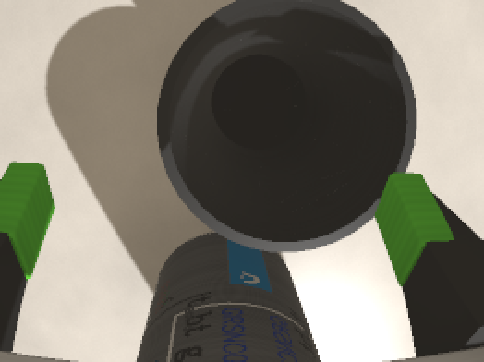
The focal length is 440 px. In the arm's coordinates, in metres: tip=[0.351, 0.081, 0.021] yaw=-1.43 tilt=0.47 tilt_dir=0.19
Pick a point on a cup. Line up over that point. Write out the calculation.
Cup: pixel (285, 120)
Where the gripper would land: (216, 145)
Offset right in the picture ≈ 0.030 m
Offset up in the picture ≈ 0.008 m
Picture right, in the arm's axes = (cos(yaw), sin(yaw)) = (cos(-1.43), sin(-1.43)) = (0.140, -0.990)
Picture up, in the arm's axes = (-sin(yaw), cos(yaw)) = (0.990, 0.140)
Move = offset right × picture right + offset up × picture up = 0.030 × (0.140, -0.990) + 0.008 × (0.990, 0.140) = (0.012, -0.029) m
Target = tip + move = (0.351, 0.081) + (0.012, -0.029) = (0.363, 0.052) m
Distance to move = √(0.012² + (-0.029)²) = 0.031 m
Already lined up (within 0.02 m)? 0.031 ≥ 0.02, so no
